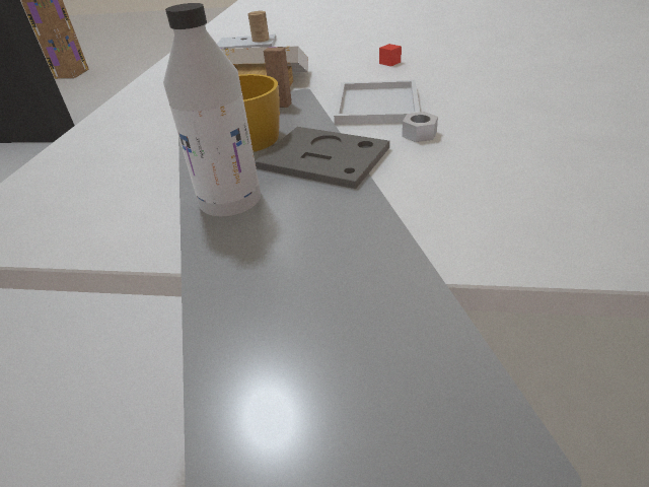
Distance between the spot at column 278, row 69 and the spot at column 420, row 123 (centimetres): 21.9
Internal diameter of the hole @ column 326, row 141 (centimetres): 3.7
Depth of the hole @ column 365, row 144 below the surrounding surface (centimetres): 0.6
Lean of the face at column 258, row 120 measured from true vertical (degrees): 6
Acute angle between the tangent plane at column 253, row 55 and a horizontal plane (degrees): 61
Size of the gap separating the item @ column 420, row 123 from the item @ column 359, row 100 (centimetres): 1.4
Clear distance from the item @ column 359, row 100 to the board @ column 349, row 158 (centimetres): 4.0
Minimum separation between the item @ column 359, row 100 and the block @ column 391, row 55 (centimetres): 10.4
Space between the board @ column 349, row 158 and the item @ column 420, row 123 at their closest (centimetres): 3.3
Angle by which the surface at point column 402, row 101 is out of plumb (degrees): 90
